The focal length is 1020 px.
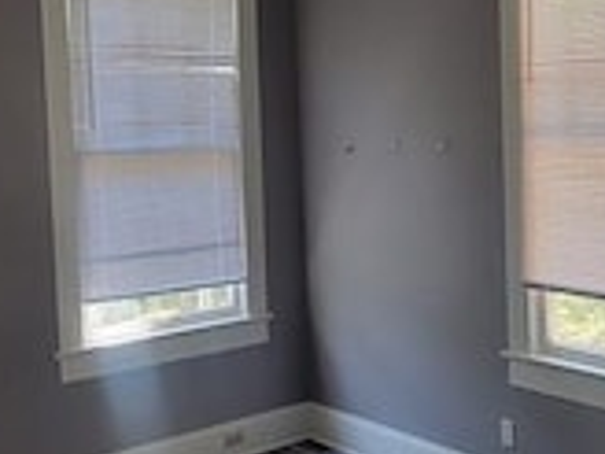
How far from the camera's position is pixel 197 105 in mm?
4434

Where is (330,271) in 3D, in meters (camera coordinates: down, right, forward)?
(0.20, 0.15, 4.67)

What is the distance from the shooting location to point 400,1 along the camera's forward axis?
13.3 feet

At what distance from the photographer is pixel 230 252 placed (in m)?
4.60

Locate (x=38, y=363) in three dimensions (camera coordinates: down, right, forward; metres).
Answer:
(0.53, -1.01, 4.16)

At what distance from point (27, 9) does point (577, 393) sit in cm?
249

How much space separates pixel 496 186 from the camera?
373 cm

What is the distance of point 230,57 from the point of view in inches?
177

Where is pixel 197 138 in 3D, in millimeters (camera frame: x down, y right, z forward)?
(-386, -429, 4448)

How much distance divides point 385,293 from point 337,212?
46 cm

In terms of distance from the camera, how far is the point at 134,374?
440 centimetres

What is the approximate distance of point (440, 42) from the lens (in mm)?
3894

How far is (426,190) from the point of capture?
4059 mm

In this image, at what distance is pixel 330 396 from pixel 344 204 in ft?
3.05

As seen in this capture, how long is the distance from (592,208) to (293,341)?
1.88 metres

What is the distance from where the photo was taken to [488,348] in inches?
152
